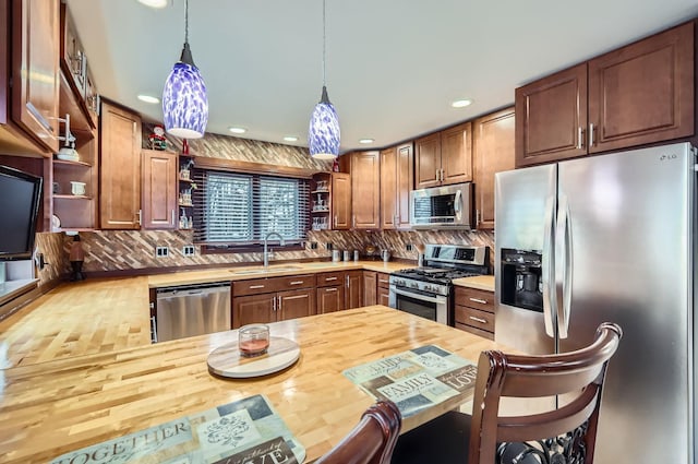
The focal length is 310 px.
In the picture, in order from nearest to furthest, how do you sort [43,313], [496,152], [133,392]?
1. [133,392]
2. [43,313]
3. [496,152]

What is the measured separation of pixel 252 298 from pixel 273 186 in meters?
1.51

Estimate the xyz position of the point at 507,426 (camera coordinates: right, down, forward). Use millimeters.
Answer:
(328, 402, 649)

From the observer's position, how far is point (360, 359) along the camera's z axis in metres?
1.12

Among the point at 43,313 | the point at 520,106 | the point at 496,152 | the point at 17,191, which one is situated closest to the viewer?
the point at 17,191

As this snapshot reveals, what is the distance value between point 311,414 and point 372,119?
109 inches

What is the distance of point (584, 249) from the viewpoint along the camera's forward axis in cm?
175

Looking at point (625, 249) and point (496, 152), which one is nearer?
point (625, 249)

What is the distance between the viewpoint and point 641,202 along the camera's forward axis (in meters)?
1.55

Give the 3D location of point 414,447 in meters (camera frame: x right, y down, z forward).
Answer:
(0.21, 0.67, 0.98)

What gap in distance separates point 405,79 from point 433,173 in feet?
4.41

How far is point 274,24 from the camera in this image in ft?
5.22

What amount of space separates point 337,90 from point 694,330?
2.46m

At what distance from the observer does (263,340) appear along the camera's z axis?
116cm

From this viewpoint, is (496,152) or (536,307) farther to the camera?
(496,152)

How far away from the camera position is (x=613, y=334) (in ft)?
2.63

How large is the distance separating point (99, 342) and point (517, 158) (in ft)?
8.84

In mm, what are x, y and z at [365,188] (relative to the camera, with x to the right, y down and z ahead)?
(226, -583, 4191)

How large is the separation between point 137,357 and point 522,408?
1.94m

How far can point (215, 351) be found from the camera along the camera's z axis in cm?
116

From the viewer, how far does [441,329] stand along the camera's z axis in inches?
58.2

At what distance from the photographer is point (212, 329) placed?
9.77ft
